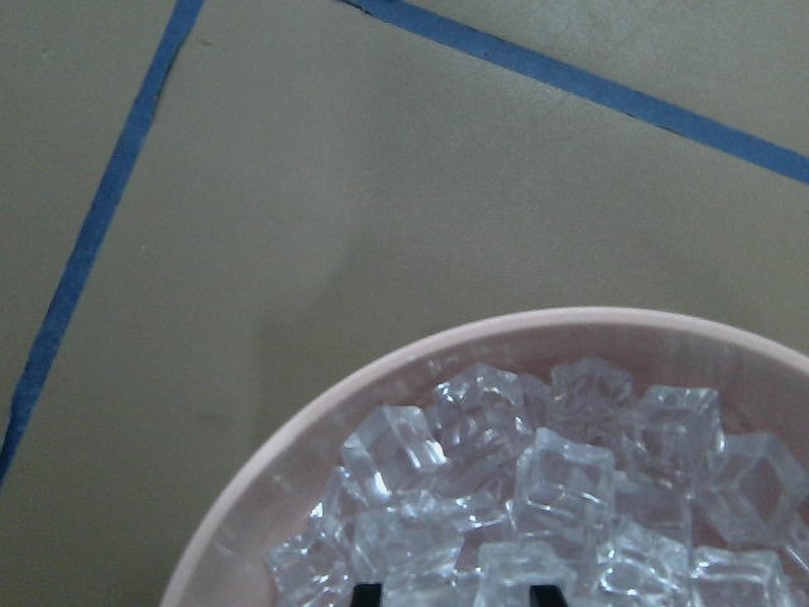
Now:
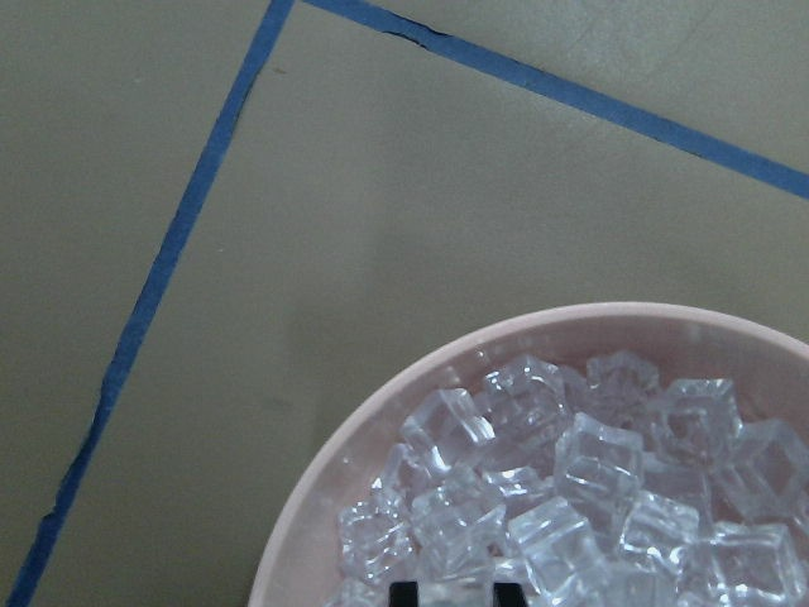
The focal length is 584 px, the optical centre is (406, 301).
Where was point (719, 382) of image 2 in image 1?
[702, 393]
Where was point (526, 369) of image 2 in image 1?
[479, 379]
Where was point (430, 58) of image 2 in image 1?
[375, 26]
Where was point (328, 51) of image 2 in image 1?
[259, 19]
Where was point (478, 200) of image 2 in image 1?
[432, 186]
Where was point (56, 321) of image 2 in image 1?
out of view
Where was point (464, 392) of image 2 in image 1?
[415, 410]
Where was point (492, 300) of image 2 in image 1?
[449, 298]
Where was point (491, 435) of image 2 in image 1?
[440, 459]
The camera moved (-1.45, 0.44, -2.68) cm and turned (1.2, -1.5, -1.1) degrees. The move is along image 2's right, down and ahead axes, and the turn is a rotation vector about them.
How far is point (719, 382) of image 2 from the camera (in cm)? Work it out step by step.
Match in image 1: (702, 393)
Lens distortion: small
Without the rotation = (702, 393) rotated by (-1.2, 1.5, 1.1) degrees = (721, 413)
Shift in y = 413 - 382 = 31 px
Pixels from centre = 413 - 301 = 112 px
Depth = (focal length * move down - pixels from centre * move ahead) / shift = (584 * 0.44 - 112 * (-2.68)) / 31 = (256.96 - (-300.16)) / 31 = 557.12 / 31 = 18.0 cm
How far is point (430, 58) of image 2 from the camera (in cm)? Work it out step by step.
Match in image 1: (375, 26)
Lens distortion: small
Without the rotation = (375, 26) rotated by (-1.2, 1.5, 1.1) degrees = (396, 41)
Shift in x = 396 - 430 = -34 px
Pixels from centre = 396 - 406 = -10 px
Depth = (focal length * move right - pixels from centre * move ahead) / shift = (584 * (-1.45) - (-10) * (-2.68)) / (-34) = (-846.8 - 26.8) / (-34) = -873.6 / (-34) = 25.7 cm
